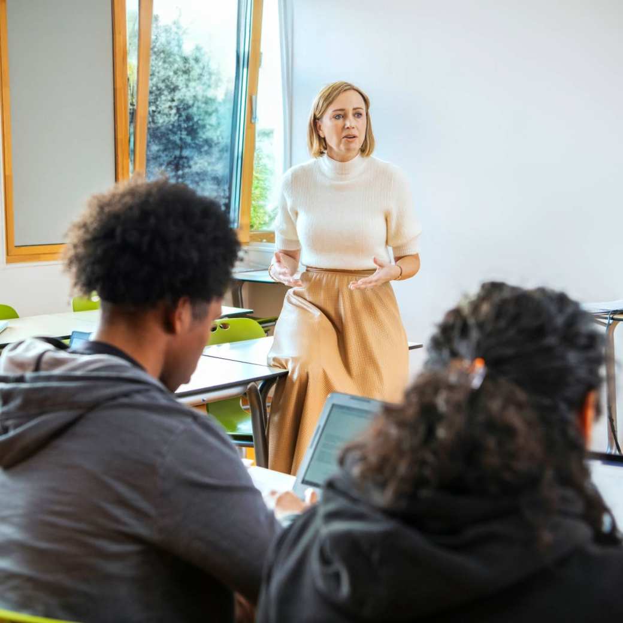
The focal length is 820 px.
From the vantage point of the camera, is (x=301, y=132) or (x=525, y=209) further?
(x=301, y=132)

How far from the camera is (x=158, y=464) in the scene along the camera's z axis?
1.11 meters

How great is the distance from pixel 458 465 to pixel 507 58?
4393 millimetres

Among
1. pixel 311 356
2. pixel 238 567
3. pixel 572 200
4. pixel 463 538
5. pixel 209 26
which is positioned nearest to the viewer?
pixel 463 538

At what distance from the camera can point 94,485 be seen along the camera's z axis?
112cm

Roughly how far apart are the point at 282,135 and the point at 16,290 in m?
2.34

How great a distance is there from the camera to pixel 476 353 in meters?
0.84

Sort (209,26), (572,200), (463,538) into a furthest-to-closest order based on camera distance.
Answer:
1. (209,26)
2. (572,200)
3. (463,538)

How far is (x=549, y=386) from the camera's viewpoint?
32.1 inches

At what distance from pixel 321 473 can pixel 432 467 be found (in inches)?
37.0

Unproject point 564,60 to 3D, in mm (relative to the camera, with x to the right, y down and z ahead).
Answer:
(1380, -1370, 4465)

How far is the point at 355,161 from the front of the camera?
3.31 meters

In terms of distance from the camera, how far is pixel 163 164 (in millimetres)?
5422

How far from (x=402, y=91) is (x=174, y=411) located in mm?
4465

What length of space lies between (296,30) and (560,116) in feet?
7.29

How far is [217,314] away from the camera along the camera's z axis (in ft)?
4.64

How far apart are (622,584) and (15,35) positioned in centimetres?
440

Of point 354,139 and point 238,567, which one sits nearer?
point 238,567

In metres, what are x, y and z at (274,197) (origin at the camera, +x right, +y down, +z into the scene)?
(-0.28, -0.86, 6.19)

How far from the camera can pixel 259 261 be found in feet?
20.0

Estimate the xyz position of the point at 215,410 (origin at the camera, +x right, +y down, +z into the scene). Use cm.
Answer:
(-40, 41, 344)

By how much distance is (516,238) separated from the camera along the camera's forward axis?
4.79 metres

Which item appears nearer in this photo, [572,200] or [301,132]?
[572,200]
